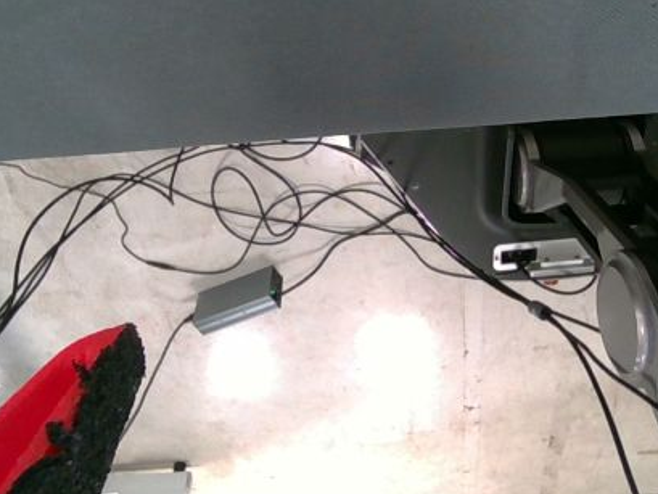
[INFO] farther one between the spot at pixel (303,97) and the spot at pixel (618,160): The spot at pixel (618,160).
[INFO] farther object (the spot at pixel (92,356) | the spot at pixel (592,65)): The spot at pixel (592,65).
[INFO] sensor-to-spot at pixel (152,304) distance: 1536 millimetres.
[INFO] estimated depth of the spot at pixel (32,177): 1296 millimetres.
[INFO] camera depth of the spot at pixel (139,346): 97 millimetres.
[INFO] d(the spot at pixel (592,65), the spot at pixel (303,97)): 102 millimetres.
